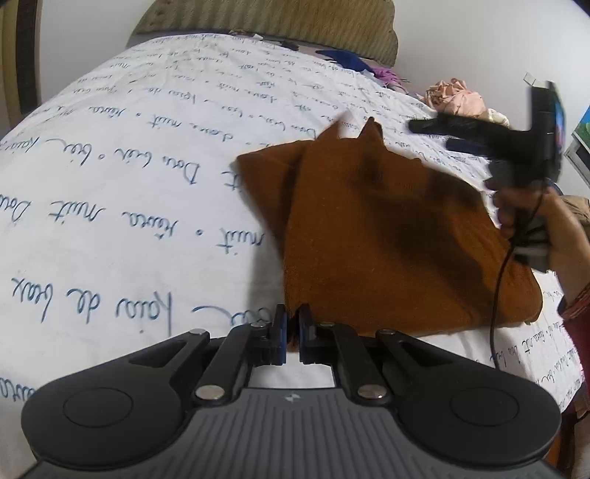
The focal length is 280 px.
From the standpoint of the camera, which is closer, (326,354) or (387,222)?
(326,354)

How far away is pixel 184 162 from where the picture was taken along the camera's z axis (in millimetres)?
224

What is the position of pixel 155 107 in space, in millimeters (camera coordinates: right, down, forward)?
(-149, -152, 250)

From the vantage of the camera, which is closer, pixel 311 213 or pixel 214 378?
pixel 214 378

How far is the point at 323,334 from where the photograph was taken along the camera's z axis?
0.101 meters

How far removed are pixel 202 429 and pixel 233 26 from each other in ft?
4.417

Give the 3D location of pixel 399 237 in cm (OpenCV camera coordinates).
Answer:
(10.6, -0.7, 25.3)

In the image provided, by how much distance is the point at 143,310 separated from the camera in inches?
5.55

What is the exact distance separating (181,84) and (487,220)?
485 mm

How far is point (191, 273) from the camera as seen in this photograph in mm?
169

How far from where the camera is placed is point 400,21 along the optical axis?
62.18 inches

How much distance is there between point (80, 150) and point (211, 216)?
0.138 metres

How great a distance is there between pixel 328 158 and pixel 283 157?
5.1 centimetres

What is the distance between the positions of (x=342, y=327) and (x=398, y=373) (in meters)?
0.033

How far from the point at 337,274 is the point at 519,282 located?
0.319 m

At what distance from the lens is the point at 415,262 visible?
0.787ft

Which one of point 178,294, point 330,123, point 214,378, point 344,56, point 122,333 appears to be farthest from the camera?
point 344,56

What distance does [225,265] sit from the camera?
0.602ft

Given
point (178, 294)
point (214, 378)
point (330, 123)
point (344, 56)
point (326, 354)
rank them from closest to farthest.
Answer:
1. point (214, 378)
2. point (326, 354)
3. point (178, 294)
4. point (330, 123)
5. point (344, 56)

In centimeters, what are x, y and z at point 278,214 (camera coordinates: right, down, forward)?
(-1.0, -2.4, 22.2)

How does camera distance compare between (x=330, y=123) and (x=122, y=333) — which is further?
(x=330, y=123)

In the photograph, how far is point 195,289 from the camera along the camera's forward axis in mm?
163

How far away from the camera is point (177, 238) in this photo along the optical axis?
0.590 ft
